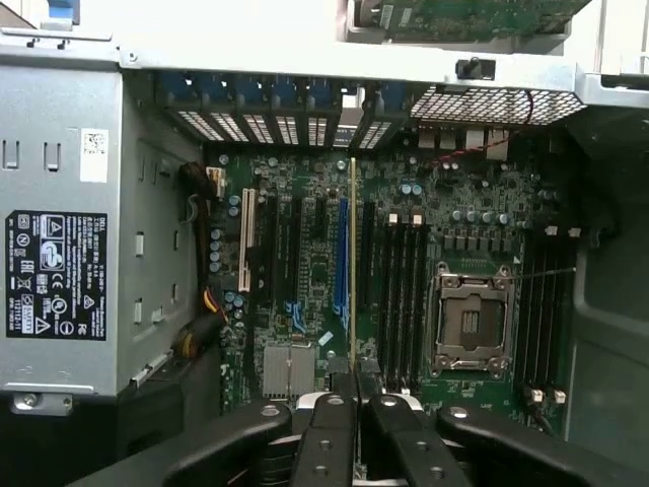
Q: For this image, is the point at [158, 15] less than 18 cm away from the camera?
A: no
Q: Which is more close to camera, the point at [86, 387] or the point at [147, 293]?
A: the point at [86, 387]
Q: Checking: how far is the point at [603, 347] from my camera right now (centimeters)?
A: 31.6 cm
